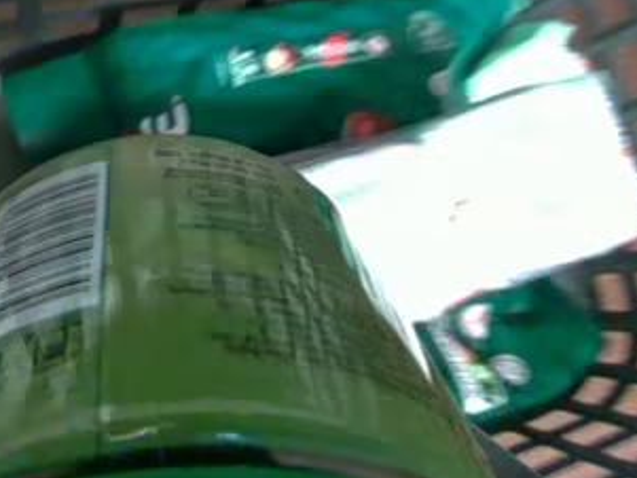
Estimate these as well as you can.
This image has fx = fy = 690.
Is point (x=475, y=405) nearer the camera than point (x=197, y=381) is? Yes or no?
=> no
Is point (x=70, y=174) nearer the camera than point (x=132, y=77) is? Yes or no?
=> yes
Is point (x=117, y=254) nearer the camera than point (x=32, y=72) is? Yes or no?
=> yes
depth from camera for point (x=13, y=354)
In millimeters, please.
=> 61 mm
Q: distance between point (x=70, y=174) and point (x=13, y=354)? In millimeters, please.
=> 32 mm
